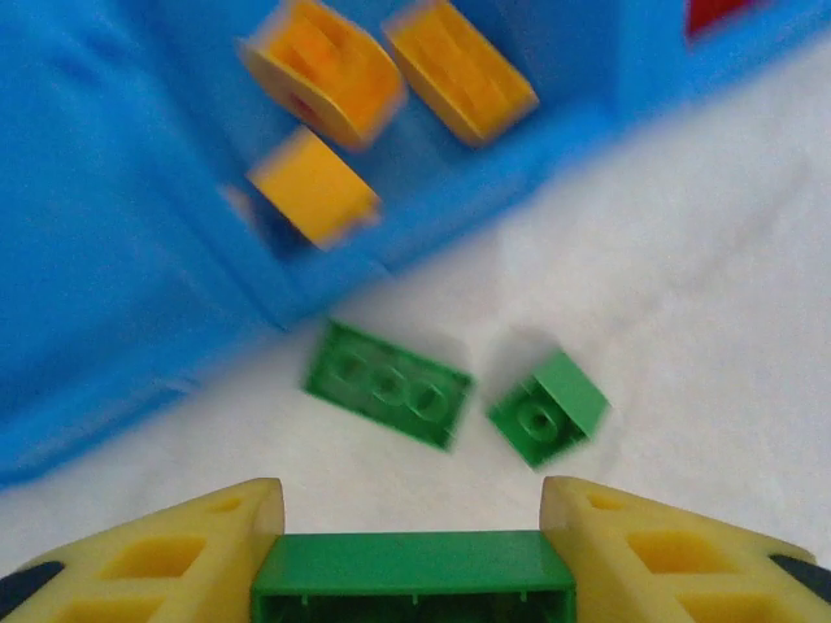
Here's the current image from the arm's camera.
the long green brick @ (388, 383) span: 2.4 inches.
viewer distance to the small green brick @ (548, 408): 7.6 inches.
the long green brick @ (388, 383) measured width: 1.2 inches.
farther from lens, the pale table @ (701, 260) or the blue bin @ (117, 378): The pale table.
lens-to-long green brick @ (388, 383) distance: 7.9 inches.
